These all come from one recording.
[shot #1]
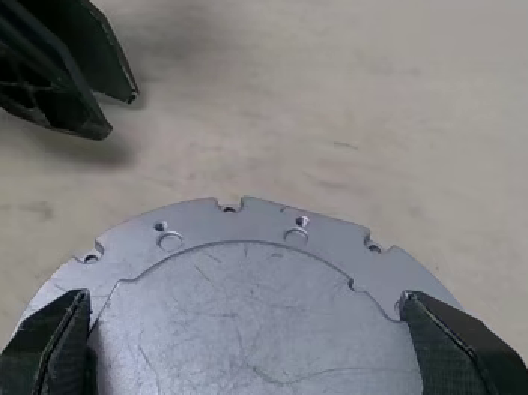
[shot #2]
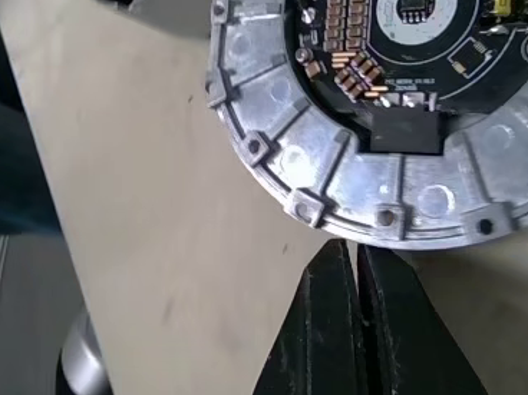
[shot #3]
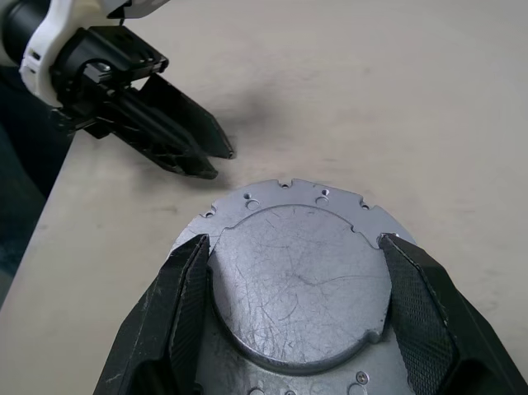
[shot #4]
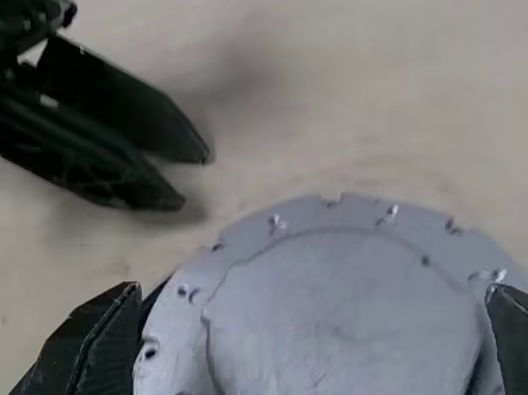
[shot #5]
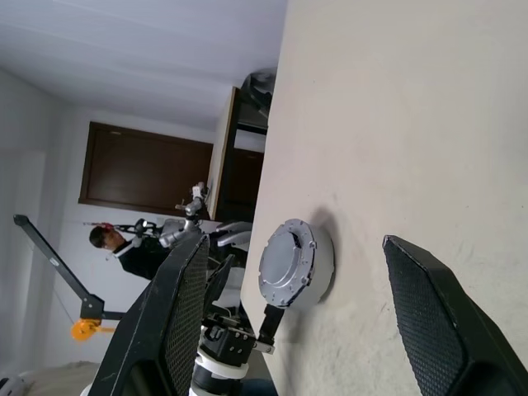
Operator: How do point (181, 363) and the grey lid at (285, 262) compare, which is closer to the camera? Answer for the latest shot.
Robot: Point (181, 363).
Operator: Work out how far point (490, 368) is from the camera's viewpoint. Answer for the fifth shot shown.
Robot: Approx. 6.1 centimeters.
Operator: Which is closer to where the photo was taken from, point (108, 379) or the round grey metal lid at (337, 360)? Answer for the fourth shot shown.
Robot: Point (108, 379).
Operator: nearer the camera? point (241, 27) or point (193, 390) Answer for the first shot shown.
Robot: Point (193, 390).
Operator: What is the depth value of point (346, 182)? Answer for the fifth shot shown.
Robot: Approx. 30.5 centimeters.
